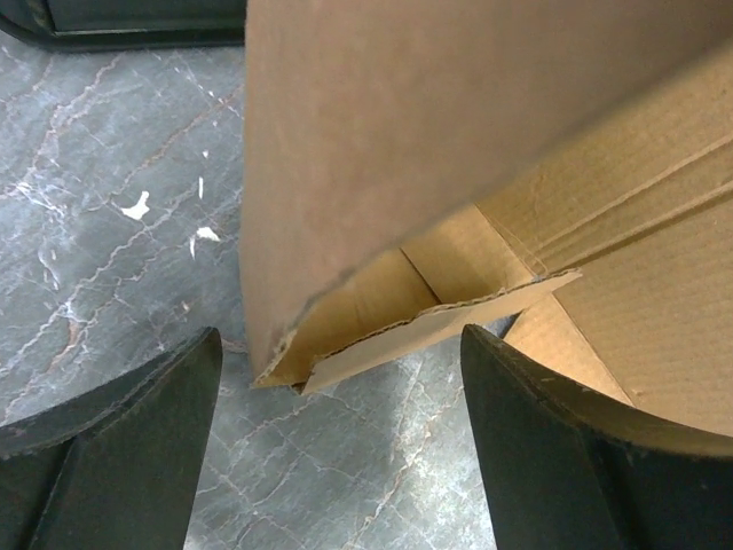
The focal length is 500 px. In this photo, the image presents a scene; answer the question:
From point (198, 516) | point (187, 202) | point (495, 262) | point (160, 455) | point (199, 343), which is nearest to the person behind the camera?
point (160, 455)

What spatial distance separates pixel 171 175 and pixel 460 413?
13.4cm

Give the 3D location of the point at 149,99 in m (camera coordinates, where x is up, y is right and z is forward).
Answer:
(0.064, -0.079, 0.176)

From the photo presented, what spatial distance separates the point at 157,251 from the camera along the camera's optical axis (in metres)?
0.166

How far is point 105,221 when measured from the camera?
163 millimetres

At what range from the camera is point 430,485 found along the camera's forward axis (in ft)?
0.567

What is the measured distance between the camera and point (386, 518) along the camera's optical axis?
0.166m

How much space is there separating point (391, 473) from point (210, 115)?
14.4 cm

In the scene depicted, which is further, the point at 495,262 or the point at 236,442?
the point at 495,262

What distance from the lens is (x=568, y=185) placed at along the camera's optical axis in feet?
0.512

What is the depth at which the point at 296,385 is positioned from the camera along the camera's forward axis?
0.167 metres

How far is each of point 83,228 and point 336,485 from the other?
0.395 feet

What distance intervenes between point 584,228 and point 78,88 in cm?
18.0

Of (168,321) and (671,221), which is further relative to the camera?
(168,321)

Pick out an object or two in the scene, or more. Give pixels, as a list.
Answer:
- paper box [389, 138]

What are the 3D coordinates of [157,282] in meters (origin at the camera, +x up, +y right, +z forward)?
(-0.002, -0.070, 0.163)

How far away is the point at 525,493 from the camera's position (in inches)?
3.83

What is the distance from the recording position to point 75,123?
16.8 centimetres
